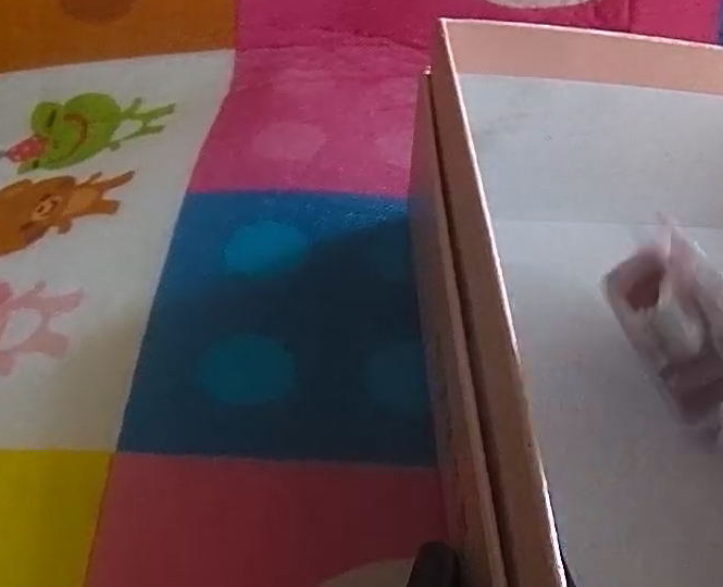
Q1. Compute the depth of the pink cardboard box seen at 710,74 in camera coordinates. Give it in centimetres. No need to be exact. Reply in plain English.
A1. 20 cm, roughly.

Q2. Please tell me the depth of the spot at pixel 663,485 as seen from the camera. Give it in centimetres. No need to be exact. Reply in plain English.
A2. It's 17 cm away.

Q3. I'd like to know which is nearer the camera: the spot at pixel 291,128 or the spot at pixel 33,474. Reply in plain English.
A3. The spot at pixel 33,474, it seems.

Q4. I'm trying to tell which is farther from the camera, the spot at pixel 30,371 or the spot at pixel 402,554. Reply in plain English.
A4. The more distant is the spot at pixel 30,371.

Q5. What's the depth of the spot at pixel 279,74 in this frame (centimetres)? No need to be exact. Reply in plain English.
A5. Close to 31 cm.

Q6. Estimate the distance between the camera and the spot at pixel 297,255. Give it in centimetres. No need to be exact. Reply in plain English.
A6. Estimated at 23 cm.

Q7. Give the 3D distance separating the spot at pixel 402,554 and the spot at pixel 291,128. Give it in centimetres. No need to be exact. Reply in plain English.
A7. Around 16 cm.

